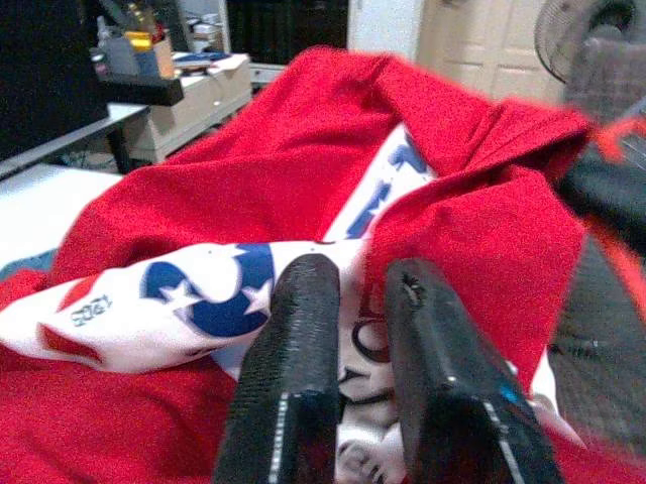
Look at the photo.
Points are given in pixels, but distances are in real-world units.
Give me the direct distance from point (493, 246) to point (203, 99). Answer in a sentence. A straight line from point (493, 246) to point (203, 99) would be 43.9 inches long.
Tell me which of point (293, 222) and point (493, 246) sits nearer to the lens. Answer in a sentence. Looking at point (293, 222) and point (493, 246), what sits nearer the lens is point (493, 246).
How far does the camera sit from point (118, 250)? Answer in a sentence. Seen from the camera, point (118, 250) lies at a depth of 5.0 inches.
Camera distance of point (224, 317)? Answer in a sentence. In this image, the depth of point (224, 317) is roughly 4.3 inches.
If I'm looking through this camera, how far away is point (286, 216)? Answer in a sentence. The distance from the camera to point (286, 216) is 6.0 inches.
